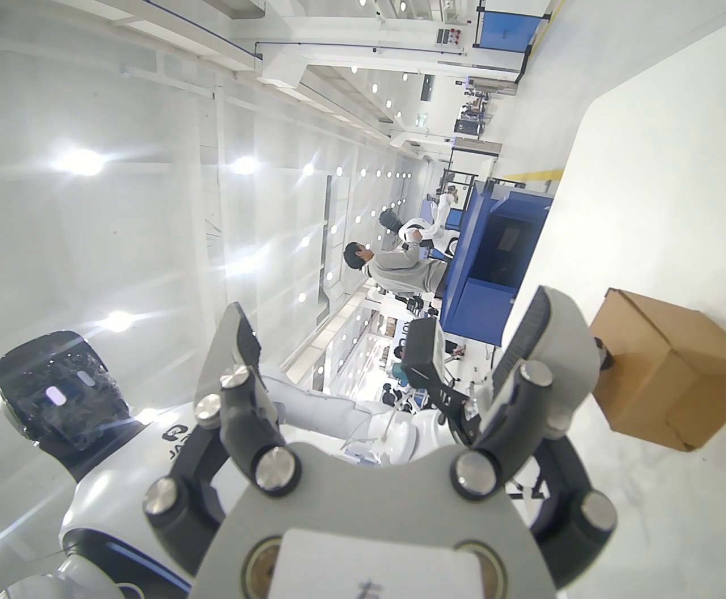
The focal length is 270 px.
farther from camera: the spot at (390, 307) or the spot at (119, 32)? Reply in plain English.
My answer is the spot at (390, 307).
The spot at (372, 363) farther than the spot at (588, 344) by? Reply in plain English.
Around 18.8 feet deeper.
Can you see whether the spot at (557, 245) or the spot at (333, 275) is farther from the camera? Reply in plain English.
The spot at (333, 275) is further away.
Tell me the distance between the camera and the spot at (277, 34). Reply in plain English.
Roughly 12.5 feet from the viewpoint.
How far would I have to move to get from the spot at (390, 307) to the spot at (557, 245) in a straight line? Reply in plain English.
About 17.8 feet, straight-line.
